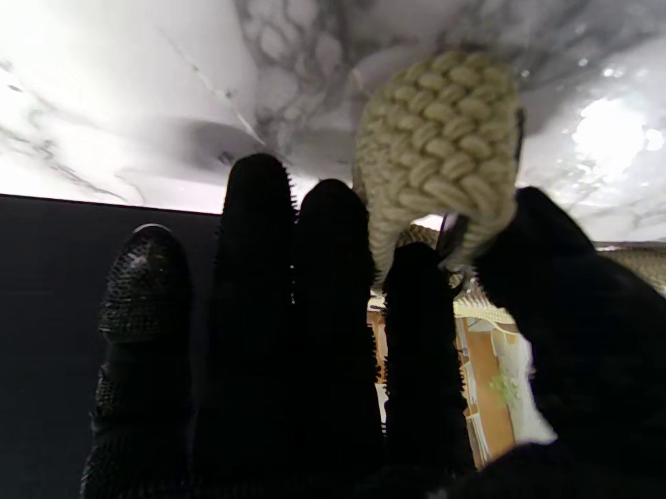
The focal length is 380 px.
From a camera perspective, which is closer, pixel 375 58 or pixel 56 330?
pixel 375 58

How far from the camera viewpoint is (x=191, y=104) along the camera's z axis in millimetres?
88

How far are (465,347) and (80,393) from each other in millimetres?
1004

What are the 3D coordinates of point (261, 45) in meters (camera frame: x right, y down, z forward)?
(-0.014, -0.039, 0.072)

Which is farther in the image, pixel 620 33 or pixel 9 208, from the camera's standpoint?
pixel 9 208

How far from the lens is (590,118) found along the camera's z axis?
0.10 metres

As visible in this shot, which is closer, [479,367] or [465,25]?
[465,25]

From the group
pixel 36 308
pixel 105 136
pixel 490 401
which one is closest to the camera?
pixel 105 136

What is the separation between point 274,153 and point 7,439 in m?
0.13

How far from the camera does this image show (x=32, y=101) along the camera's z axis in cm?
8.6

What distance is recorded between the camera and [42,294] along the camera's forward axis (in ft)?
0.45

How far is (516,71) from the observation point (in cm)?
8.0

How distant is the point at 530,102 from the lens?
0.295 ft

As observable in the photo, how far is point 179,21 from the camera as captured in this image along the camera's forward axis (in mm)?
66

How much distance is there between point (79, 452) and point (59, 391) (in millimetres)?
23

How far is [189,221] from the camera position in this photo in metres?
0.16

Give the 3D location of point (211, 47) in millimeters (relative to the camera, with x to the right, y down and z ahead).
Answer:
(-23, -39, 72)

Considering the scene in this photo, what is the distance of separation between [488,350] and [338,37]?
1.17 metres

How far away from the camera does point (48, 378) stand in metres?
0.13

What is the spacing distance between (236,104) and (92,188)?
79 mm

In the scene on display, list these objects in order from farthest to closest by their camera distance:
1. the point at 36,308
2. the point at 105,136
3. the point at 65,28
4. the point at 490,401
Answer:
the point at 490,401
the point at 36,308
the point at 105,136
the point at 65,28

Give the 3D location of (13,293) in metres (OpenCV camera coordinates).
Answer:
(-0.117, 0.016, 0.134)

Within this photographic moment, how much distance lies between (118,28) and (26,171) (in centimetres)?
8.3
